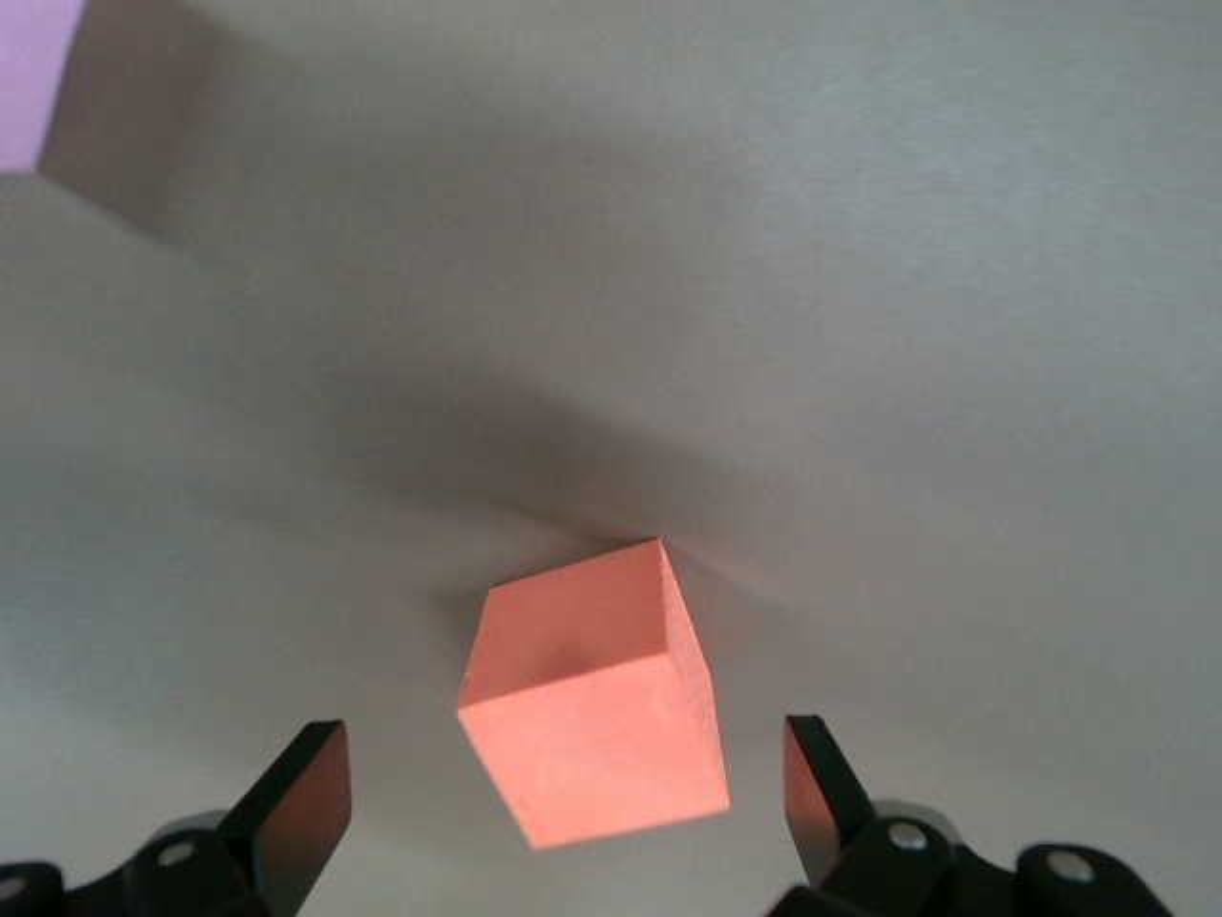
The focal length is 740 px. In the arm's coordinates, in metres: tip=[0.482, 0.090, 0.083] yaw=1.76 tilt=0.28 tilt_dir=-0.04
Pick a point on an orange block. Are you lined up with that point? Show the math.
Orange block: at (594, 703)
Spot straight below the gripper: (596, 541)
Error right in the image ≈ 0.003 m
Error up in the image ≈ -0.017 m
Image right, in the arm's axes = (cos(yaw), sin(yaw)) = (cos(1.76), sin(1.76)) = (-0.188, 0.982)
Image up, in the arm's axes = (-sin(yaw), cos(yaw)) = (-0.982, -0.188)
Move = error right * image right + error up * image up = 0.003 * (-0.188, 0.982) + (-0.017) * (-0.982, -0.188) = (0.016, 0.006) m
Target = tip + move = (0.482, 0.090) + (0.016, 0.006) = (0.498, 0.096) m
Length of the move = sqrt(0.016^2 + 0.006^2) = 0.017 m
Lined up (within 0.02 m)? 0.017 < 0.02, so yes
